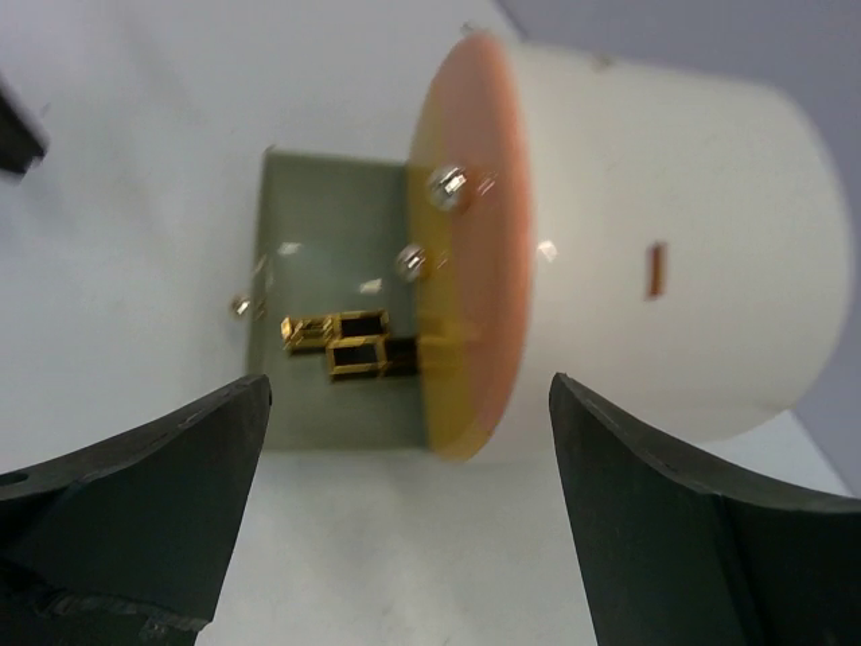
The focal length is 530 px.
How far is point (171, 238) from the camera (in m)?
0.43
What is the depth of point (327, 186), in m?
0.39
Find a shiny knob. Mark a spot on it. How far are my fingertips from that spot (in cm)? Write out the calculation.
Where the fingertips would meet: at (408, 389), depth ≈ 14.9 cm
Shiny knob: at (447, 182), depth ≈ 24.1 cm
Ahead = object depth - fingertip depth = 24.1 - 14.9 = 9.2 cm
Right of the fingertips ≈ 1.4 cm
Down from the fingertips ≈ -8.5 cm
Total distance = √(ahead² + right² + down²) = √(9.2² + 1.4² + (-8.5)²) = 12.6 cm
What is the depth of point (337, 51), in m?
0.55
